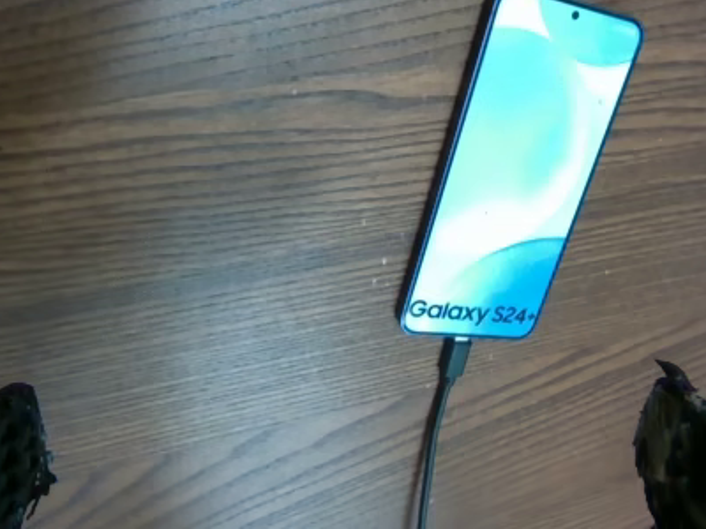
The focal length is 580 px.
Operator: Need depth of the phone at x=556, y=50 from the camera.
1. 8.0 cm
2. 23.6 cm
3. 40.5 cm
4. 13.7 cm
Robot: 2
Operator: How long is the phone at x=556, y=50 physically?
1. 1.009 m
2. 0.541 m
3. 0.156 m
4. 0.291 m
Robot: 3
